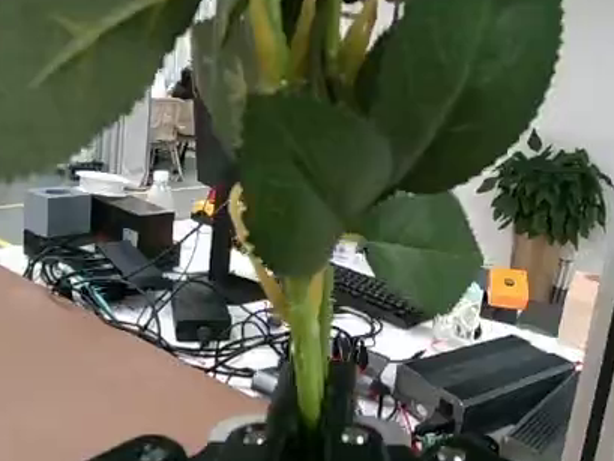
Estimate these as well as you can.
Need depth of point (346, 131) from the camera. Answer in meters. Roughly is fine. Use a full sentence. Seen from the camera, point (346, 131) lies at a depth of 0.09 m.
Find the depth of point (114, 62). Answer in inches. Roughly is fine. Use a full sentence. Relative to the camera, point (114, 62) sits at a depth of 4 in.
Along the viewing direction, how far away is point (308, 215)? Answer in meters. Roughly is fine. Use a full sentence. Point (308, 215) sits 0.10 m from the camera.
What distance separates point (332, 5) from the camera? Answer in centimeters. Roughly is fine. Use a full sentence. Point (332, 5) appears at a camera distance of 11 cm.
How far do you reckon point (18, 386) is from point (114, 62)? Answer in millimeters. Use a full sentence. Taking depth into account, point (18, 386) and point (114, 62) are 740 mm apart.
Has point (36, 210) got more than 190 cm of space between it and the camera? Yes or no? No
